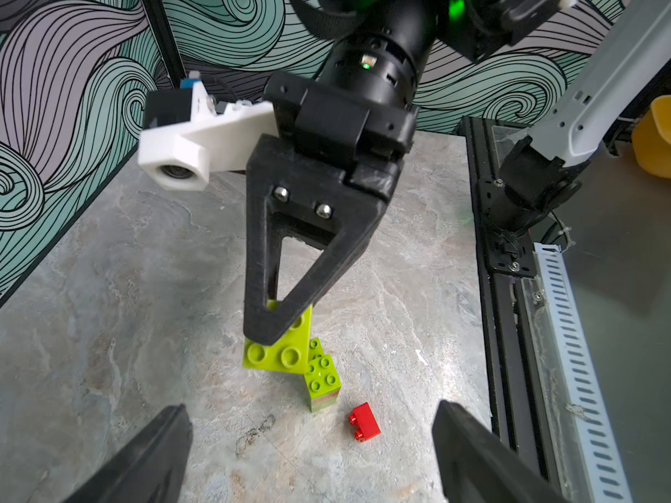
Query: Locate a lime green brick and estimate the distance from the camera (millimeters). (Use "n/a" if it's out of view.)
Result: x=283, y=348, 134mm
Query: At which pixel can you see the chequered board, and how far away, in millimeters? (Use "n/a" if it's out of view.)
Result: n/a
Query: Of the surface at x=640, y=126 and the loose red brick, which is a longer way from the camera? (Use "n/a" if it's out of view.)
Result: the surface at x=640, y=126
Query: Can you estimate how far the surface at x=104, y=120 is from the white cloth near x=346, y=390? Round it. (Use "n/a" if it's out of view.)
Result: n/a
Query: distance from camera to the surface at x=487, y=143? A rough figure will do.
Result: roughly 651mm
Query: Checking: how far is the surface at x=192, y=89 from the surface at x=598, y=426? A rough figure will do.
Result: roughly 526mm
